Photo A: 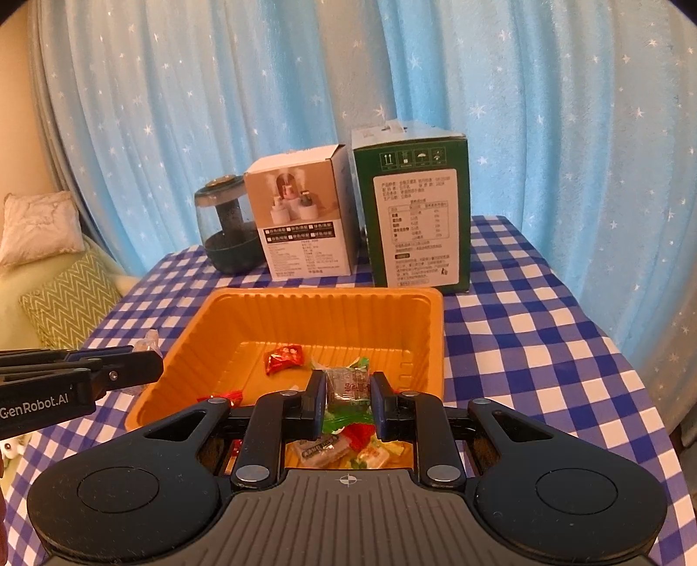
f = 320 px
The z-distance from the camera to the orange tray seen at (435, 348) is 26.1 cm.
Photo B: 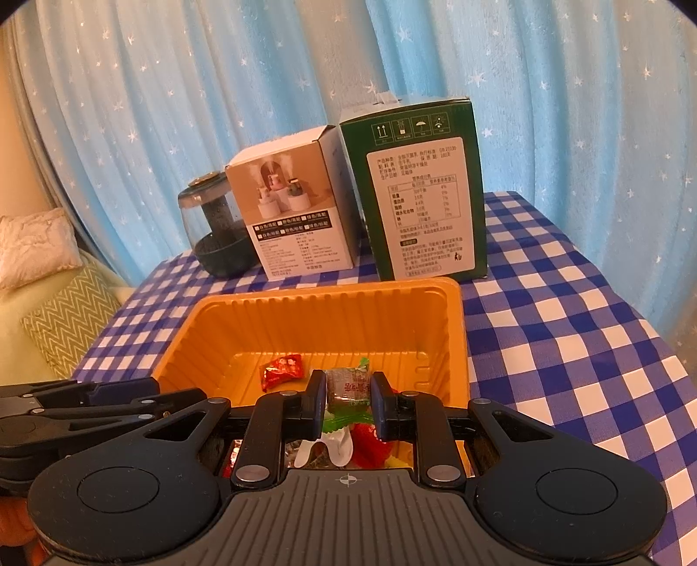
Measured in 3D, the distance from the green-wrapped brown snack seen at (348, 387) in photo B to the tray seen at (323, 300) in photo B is 17.0 cm.
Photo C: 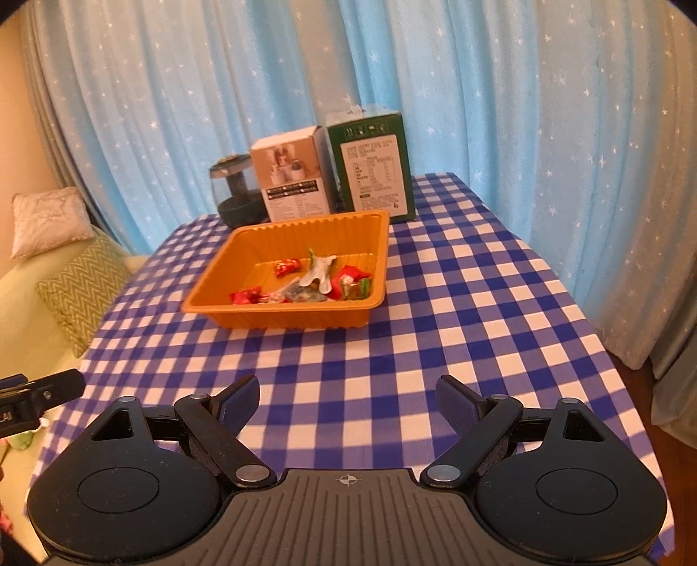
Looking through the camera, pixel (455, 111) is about 66.3 cm away.
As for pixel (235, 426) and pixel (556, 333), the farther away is pixel (556, 333).
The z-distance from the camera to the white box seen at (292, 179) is 61.4 cm.
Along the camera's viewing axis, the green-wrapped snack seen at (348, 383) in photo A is 13.3 cm out.
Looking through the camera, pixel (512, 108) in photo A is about 46.7 cm away.
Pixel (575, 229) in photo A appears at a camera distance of 58.1 cm.
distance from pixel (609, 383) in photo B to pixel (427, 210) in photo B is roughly 24.1 cm
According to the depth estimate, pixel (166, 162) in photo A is 81.6 cm from the camera.
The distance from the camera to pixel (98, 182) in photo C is 109.4 cm.
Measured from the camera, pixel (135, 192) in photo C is 112.1 cm away.
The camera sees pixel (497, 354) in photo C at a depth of 32.8 cm.
